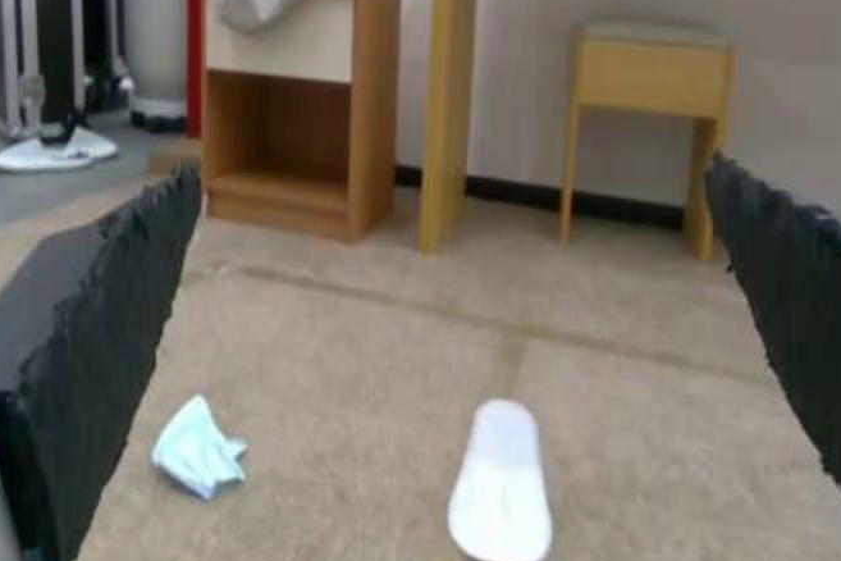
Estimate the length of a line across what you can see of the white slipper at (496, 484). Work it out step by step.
Physical size ~ 9.9 cm
Edge pixels: (456, 484), (543, 484)
Apparent size = 543 - 456 = 87 px
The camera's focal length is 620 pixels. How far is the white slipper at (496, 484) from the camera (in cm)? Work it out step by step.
Depth = focal length * physical size / apparent size = 620 * 9.9 / 87 = 70.6 cm
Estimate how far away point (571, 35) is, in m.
1.679
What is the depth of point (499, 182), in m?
1.781
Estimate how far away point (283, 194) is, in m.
1.453
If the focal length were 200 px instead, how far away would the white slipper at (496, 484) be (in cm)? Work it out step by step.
Depth = focal length * physical size / apparent size = 200 * 9.9 / 87 = 22.8 cm
